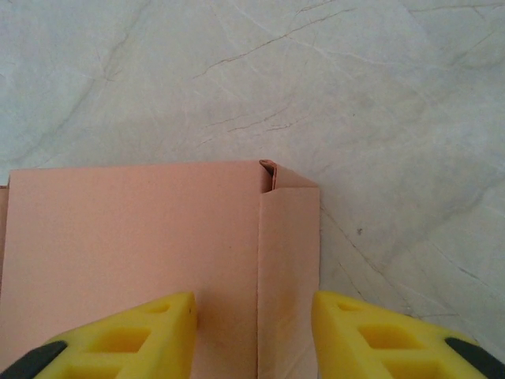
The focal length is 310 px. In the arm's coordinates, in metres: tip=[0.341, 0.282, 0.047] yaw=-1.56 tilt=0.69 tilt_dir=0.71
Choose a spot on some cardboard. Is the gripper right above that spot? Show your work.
Cardboard: at (102, 241)
Where the gripper would land: (253, 307)
Offset right in the image ≈ -0.061 m
Offset up in the image ≈ 0.018 m
Image right, in the arm's axes = (cos(yaw), sin(yaw)) = (cos(-1.56), sin(-1.56)) = (0.011, -1.000)
Image up, in the arm's axes = (-sin(yaw), cos(yaw)) = (1.000, 0.011)
Move = offset right × image right + offset up × image up = -0.061 × (0.011, -1.000) + 0.018 × (1.000, 0.011) = (0.017, 0.061) m
Goal = tip + move = (0.341, 0.282) + (0.017, 0.061) = (0.358, 0.343) m
Length of the move = √(0.017² + 0.061²) = 0.063 m
Lined up (within 0.02 m)? 0.063 ≥ 0.02, so no
